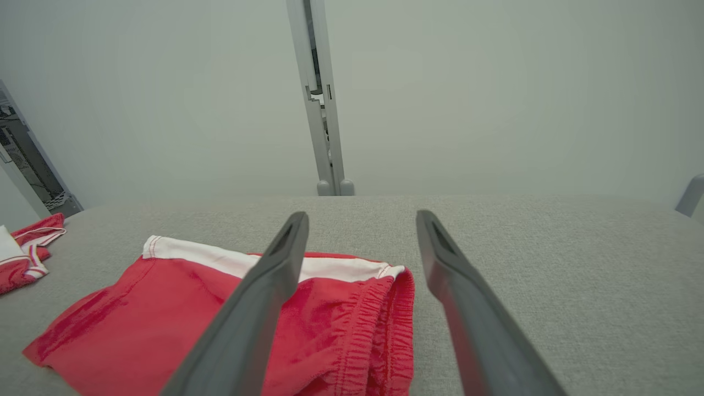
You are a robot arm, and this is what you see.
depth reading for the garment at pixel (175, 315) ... 241 mm
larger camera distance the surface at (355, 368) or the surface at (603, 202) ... the surface at (603, 202)
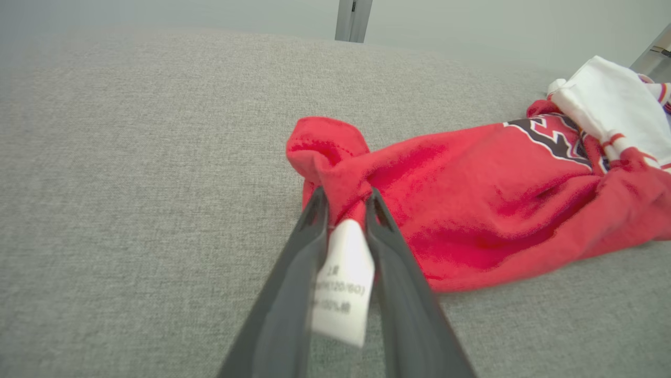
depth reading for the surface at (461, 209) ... 125 mm
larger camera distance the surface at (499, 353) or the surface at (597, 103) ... the surface at (597, 103)
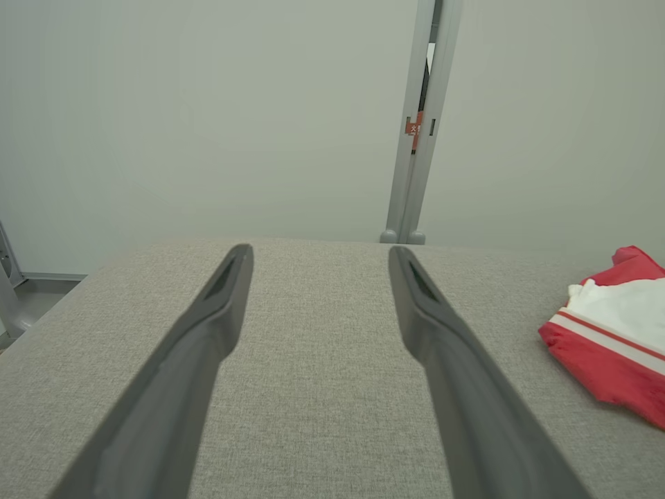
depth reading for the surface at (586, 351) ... 270 mm
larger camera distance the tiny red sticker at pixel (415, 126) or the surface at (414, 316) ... the tiny red sticker at pixel (415, 126)
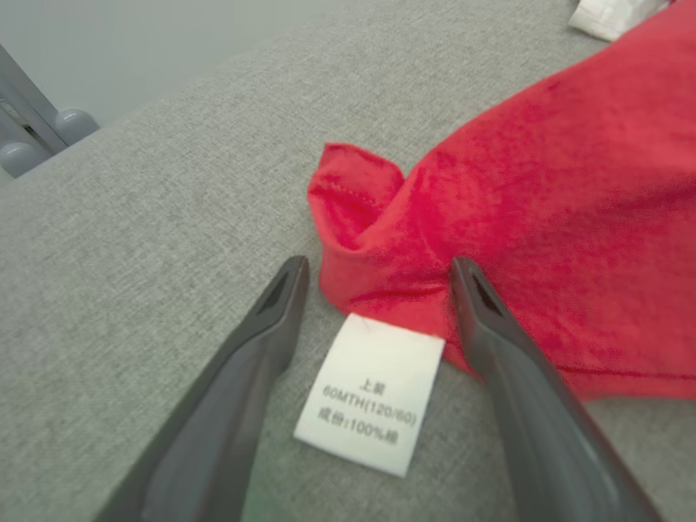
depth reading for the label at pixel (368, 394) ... 85 mm
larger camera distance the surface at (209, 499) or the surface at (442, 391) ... the surface at (442, 391)
